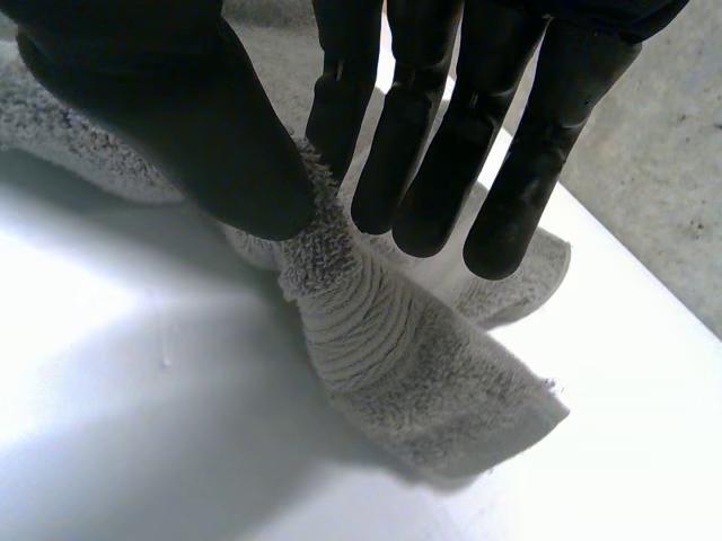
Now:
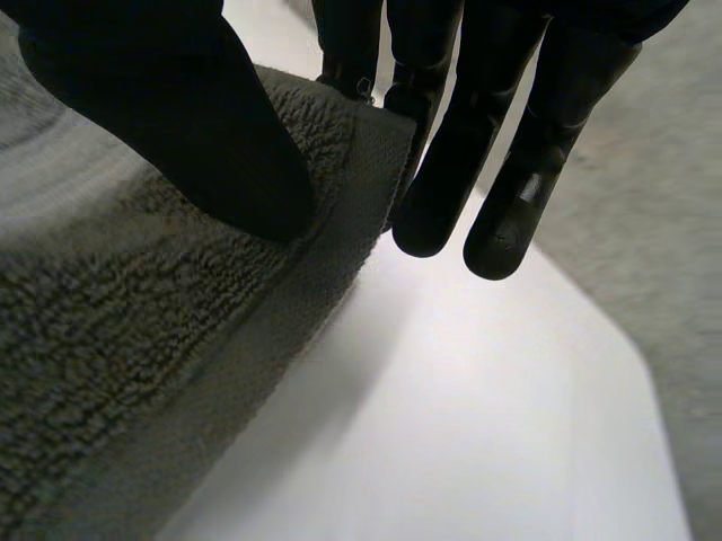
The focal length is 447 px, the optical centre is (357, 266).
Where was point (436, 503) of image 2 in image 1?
out of view
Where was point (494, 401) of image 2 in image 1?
out of view
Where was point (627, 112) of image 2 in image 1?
out of view
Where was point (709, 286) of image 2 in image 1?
out of view
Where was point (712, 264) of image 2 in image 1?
out of view
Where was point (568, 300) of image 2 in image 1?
out of view
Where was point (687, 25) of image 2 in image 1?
out of view
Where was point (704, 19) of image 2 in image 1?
out of view
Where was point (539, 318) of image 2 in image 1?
out of view
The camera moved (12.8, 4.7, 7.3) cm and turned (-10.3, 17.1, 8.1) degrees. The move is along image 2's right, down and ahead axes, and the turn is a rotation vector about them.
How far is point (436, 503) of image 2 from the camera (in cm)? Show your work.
In image 1: out of view, so can't triangulate
Depth by eye ≈ 22.5 cm
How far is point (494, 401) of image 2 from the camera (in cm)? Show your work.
In image 1: out of view, so can't triangulate
Depth by eye ≈ 29.6 cm
